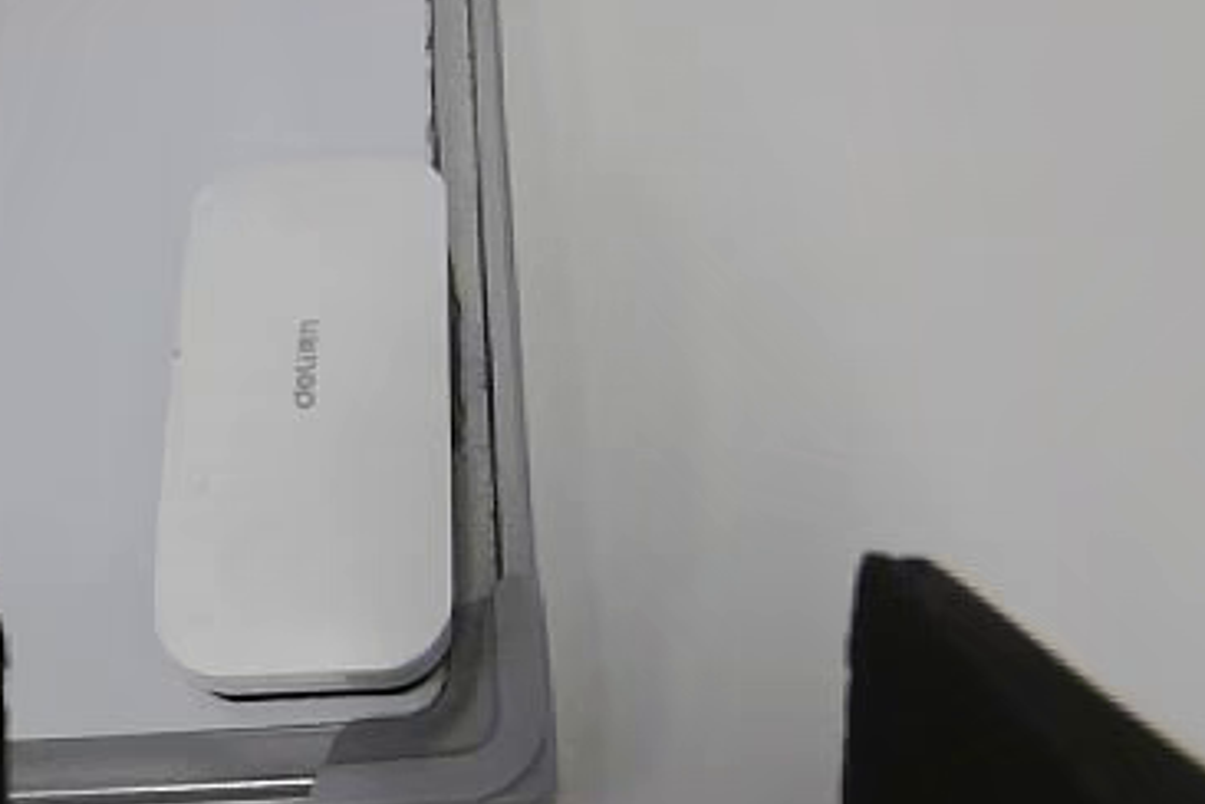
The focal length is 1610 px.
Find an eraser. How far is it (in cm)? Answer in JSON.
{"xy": [311, 420], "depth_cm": 35.0}
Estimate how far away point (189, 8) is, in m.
0.461
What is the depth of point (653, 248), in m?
0.404
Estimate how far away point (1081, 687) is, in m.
0.097
